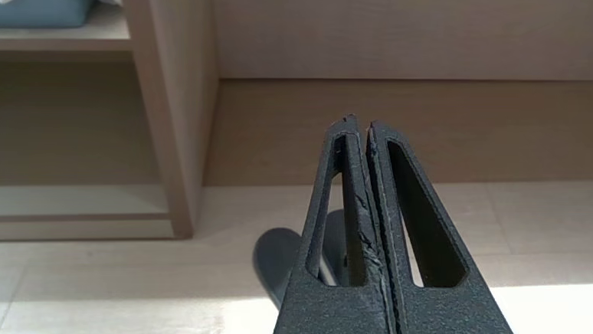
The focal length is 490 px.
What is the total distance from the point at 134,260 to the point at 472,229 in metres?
0.645

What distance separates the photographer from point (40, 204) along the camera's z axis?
913 mm

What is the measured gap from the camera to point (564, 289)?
86.9 cm

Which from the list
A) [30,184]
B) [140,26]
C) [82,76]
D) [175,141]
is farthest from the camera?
[82,76]

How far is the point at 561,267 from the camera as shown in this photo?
2.953 feet

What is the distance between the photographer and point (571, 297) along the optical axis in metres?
0.856

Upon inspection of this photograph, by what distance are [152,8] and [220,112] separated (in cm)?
57.8

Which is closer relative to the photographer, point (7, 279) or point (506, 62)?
point (7, 279)

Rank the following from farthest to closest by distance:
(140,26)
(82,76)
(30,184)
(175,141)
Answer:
1. (82,76)
2. (30,184)
3. (175,141)
4. (140,26)

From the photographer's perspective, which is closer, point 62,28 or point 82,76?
point 62,28

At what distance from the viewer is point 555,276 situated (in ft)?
2.918

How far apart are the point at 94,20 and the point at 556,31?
110.0 centimetres

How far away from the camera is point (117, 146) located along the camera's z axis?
1017 millimetres

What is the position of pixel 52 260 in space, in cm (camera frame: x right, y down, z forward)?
(-43.7, 16.8, 91.6)

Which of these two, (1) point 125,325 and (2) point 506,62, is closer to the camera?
(1) point 125,325

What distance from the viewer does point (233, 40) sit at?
123.9cm

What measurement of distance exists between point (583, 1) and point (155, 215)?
1.115 m

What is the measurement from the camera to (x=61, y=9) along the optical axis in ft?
2.168

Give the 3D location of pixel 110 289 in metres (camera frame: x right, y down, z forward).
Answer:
(-0.319, 0.211, 0.875)

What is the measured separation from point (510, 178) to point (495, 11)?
43.0 cm

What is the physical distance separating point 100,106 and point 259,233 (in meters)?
0.468

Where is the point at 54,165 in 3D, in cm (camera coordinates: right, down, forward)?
(-46.5, -0.3, 97.9)

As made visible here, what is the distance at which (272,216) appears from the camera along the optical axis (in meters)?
0.989
